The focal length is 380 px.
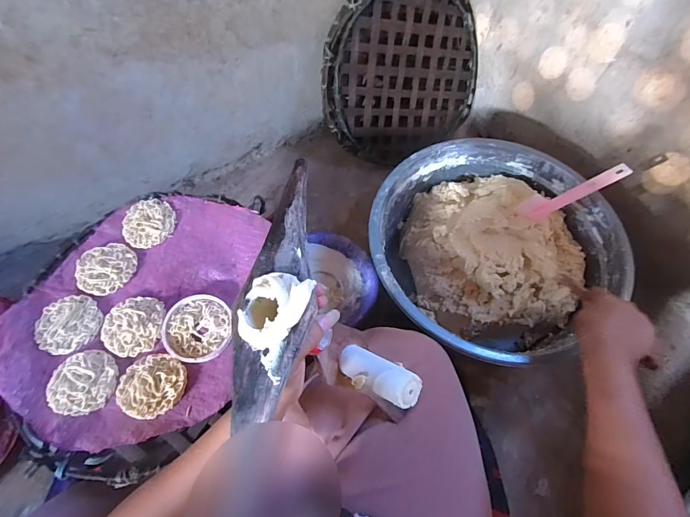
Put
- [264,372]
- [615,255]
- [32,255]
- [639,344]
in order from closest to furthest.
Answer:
[264,372] < [639,344] < [615,255] < [32,255]

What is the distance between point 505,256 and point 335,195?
0.396 meters

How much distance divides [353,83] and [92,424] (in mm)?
706

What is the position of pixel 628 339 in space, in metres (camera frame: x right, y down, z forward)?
(0.325, 0.093, 0.440)

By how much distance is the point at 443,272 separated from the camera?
0.678 m

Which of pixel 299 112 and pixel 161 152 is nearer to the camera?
pixel 161 152

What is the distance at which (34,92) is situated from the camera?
1.857 ft

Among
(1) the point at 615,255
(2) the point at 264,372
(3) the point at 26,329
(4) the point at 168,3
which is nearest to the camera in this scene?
(2) the point at 264,372

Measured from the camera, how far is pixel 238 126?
798 millimetres

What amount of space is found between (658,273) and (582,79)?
39.6 cm

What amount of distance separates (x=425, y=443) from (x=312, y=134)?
717 millimetres

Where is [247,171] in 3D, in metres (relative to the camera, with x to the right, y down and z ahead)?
(-0.226, -0.203, 0.888)

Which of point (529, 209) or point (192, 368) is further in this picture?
point (529, 209)

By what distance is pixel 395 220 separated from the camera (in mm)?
760

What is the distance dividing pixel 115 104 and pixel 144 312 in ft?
1.270

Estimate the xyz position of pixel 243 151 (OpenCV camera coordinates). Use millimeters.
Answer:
(-224, -235, 840)

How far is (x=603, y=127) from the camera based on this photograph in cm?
70.9

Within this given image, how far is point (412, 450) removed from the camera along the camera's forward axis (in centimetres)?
46.7

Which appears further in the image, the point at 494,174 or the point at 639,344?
the point at 494,174

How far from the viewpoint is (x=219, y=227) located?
1.846 ft

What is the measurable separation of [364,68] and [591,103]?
0.430m

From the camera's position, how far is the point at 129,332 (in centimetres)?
48.9

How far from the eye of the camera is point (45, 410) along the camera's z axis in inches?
17.65
